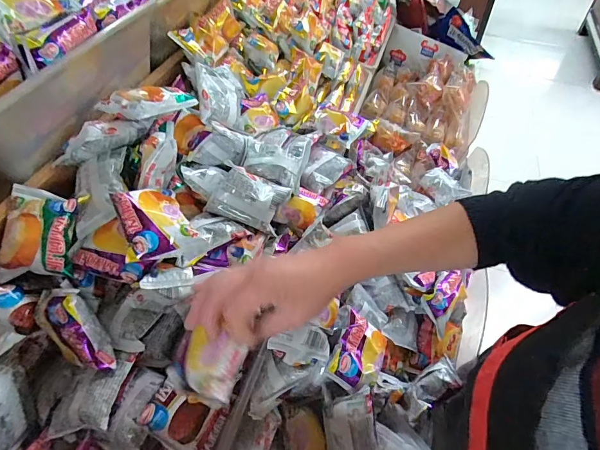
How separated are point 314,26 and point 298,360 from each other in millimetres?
660

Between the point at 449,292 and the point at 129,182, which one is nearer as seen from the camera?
the point at 129,182

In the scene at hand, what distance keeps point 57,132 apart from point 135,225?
176 mm

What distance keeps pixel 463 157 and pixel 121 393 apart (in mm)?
833

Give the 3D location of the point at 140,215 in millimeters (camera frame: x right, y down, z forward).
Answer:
(-164, -10, 414)

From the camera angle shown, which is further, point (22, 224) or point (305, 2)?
point (305, 2)

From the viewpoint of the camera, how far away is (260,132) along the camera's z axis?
597mm

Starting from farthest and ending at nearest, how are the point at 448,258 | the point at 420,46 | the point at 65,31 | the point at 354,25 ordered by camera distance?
the point at 420,46, the point at 354,25, the point at 65,31, the point at 448,258

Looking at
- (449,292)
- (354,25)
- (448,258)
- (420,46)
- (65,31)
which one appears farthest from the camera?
(420,46)

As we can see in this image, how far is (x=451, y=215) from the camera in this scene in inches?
15.54

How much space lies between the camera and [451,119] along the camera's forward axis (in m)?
0.958

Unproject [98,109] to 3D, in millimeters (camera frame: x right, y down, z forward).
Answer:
(-251, -145, 503)

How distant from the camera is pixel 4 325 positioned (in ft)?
1.337

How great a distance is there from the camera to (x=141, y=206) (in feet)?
1.402

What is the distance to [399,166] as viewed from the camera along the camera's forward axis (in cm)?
87.0

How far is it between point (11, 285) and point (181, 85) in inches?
12.49

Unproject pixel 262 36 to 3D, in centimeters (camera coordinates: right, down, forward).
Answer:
(-6.9, -36.2, 74.1)

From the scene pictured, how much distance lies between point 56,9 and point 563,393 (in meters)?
0.587

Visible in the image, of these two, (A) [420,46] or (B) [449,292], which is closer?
(B) [449,292]

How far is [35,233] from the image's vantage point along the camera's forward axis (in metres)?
0.421

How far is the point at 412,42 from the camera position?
3.495 feet

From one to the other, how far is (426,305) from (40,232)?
0.478 metres

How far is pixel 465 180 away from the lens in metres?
0.765
